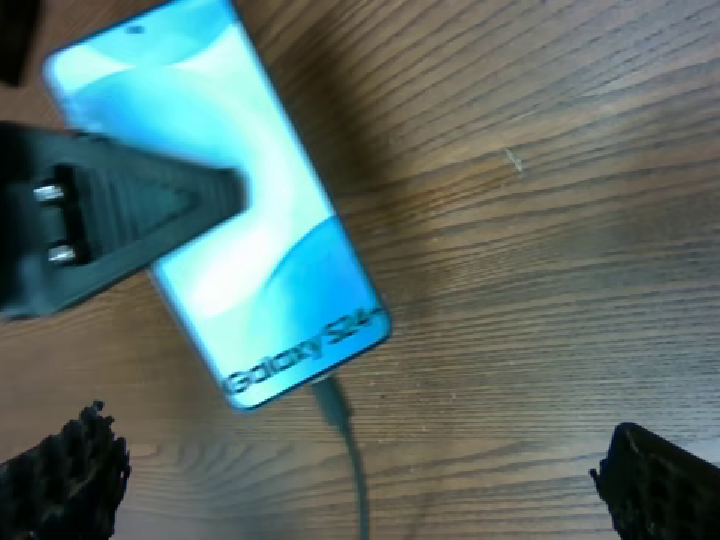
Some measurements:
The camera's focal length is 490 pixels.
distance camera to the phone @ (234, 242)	19.5 centimetres
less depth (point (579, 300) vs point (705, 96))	Point (705, 96)
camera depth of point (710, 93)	18.1 centimetres
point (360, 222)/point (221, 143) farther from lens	Point (360, 222)
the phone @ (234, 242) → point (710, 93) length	19.3 centimetres
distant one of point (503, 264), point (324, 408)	Point (324, 408)
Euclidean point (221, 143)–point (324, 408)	20.9 centimetres
